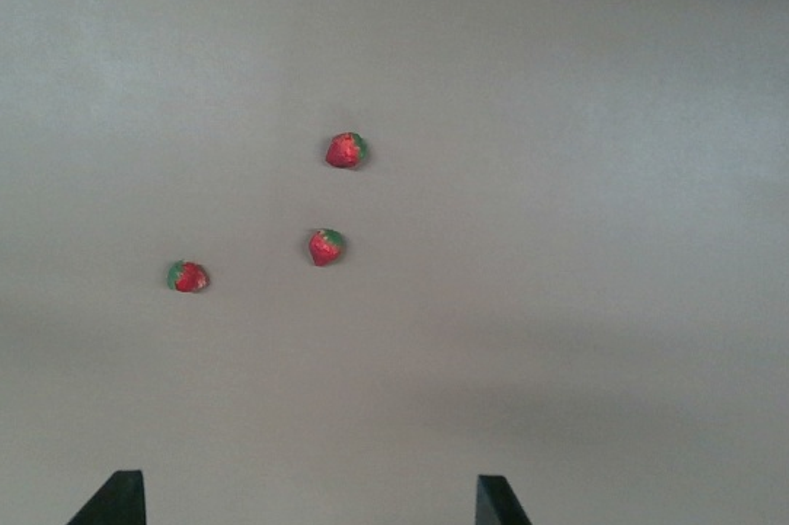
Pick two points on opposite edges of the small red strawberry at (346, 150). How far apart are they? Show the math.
Actual size ≈ 3.7 cm
Endpoints: (328, 150), (367, 150)
Apparent size = 367 - 328 = 39 px
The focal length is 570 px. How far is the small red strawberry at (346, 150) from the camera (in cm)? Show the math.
Depth = focal length · actual size / apparent size = 570 · 3.7 / 39 = 54.1 cm
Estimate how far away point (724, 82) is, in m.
0.532
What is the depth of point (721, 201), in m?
0.553
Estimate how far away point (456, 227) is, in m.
0.559
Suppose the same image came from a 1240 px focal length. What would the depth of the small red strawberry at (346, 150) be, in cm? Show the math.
Depth = focal length · actual size / apparent size = 1240 · 3.7 / 39 = 117.6 cm
